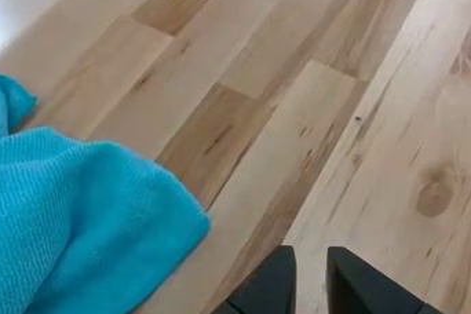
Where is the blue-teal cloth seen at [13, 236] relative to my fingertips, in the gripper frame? left by 11.9 cm, down by 2.4 cm, forward by 6.8 cm
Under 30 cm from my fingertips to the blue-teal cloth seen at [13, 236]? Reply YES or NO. YES
